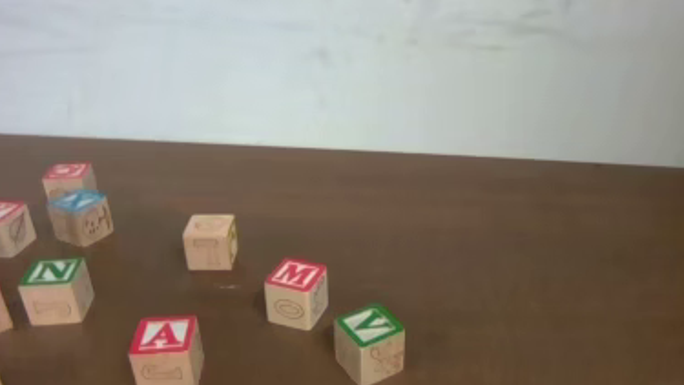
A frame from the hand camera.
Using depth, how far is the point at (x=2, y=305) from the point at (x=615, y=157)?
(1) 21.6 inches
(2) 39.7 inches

1

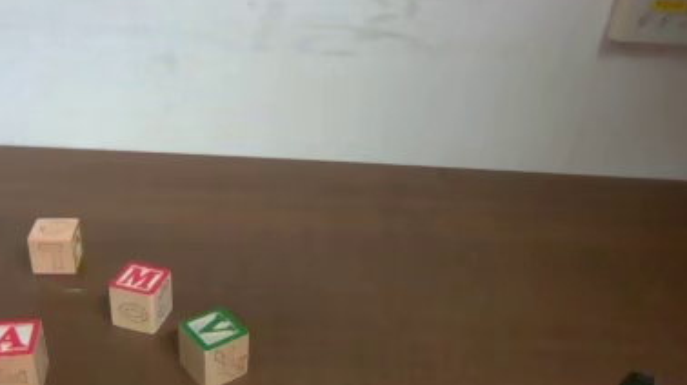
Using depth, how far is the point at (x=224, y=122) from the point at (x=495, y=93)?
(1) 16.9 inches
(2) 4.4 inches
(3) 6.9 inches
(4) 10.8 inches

4

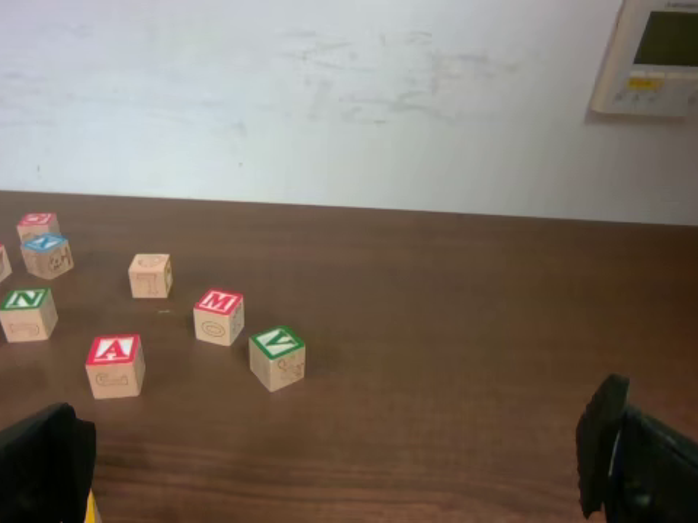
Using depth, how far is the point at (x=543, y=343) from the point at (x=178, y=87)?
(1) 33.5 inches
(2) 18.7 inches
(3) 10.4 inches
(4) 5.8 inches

2

